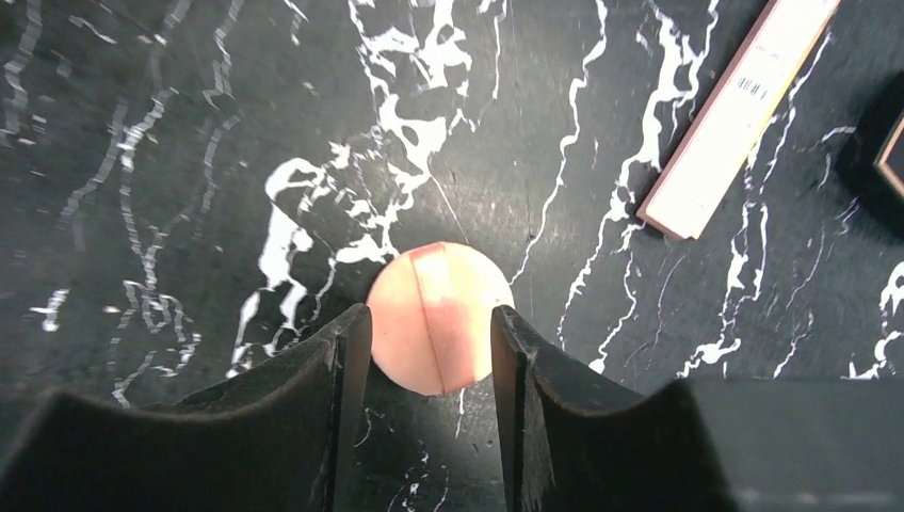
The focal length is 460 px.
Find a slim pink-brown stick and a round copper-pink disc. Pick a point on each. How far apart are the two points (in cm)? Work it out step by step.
Slim pink-brown stick: at (736, 113), depth ≈ 18.9 cm
Round copper-pink disc: at (442, 288), depth ≈ 17.9 cm
Difference in the image plane ≈ 14.0 cm
Depth difference = 18.9 − 17.9 = 1.0 cm
Distance = √(difference in the image plane² + depth difference²) = √(14.0² + 1.0²) = 14.0 cm
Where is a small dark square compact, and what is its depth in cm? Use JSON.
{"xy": [880, 160], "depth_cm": 20.0}
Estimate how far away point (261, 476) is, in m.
0.062
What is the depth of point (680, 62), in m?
0.201
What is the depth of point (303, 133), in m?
0.178
